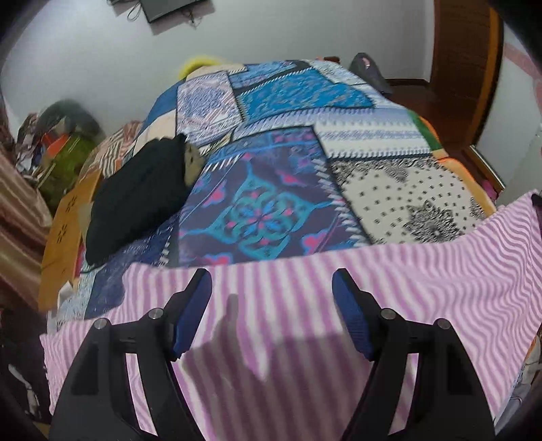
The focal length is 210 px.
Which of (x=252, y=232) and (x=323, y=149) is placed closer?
(x=252, y=232)

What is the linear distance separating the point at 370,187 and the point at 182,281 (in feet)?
0.795

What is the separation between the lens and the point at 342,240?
0.195m

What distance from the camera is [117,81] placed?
0.893 m

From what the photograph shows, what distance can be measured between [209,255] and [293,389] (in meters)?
0.148

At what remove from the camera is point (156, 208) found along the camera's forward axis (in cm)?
26.4

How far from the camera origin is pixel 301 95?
36.0 centimetres

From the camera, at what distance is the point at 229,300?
0.480ft

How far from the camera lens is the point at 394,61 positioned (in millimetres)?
1219

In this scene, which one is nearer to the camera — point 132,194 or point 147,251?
point 147,251

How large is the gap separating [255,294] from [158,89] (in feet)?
5.072

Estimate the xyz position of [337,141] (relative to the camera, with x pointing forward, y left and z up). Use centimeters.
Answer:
(28.1, -9.6, 11.4)

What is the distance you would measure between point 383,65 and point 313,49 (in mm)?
722

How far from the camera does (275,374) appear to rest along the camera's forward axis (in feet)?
0.346

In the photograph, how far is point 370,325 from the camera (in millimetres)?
66

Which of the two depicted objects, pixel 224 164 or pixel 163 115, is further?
pixel 163 115

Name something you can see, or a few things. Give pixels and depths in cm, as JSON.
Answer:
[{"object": "bed", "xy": [288, 170], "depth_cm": 25.3}]

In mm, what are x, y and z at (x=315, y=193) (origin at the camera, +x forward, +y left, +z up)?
(237, -50, 30)
